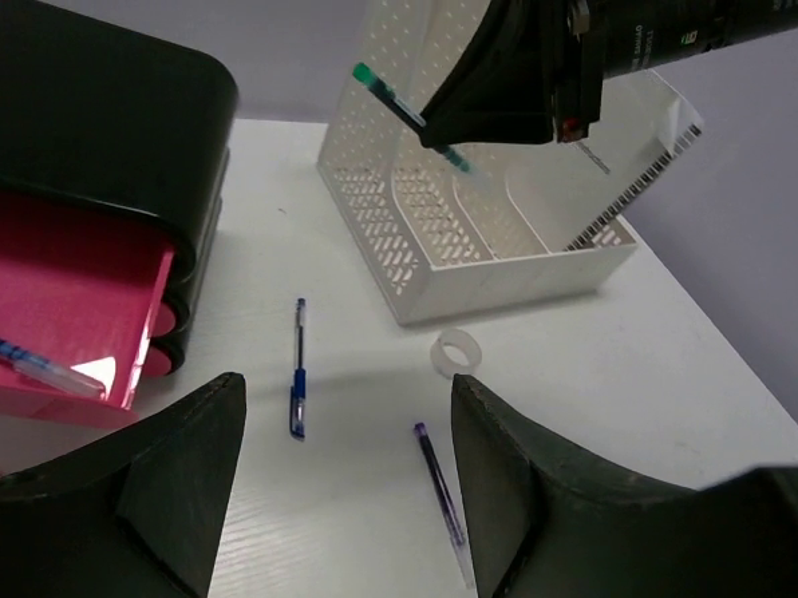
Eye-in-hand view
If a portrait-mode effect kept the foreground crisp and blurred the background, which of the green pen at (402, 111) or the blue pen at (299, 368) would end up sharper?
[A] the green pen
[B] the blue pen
A
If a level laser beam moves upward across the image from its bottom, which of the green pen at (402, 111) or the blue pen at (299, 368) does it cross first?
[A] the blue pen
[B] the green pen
A
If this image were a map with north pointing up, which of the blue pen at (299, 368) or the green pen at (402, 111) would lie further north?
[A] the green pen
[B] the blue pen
A
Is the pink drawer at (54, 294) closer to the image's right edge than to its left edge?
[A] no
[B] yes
A
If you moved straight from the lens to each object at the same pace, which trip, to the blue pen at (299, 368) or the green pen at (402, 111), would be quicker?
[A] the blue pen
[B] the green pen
B
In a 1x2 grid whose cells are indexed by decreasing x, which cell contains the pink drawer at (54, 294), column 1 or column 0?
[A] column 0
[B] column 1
B
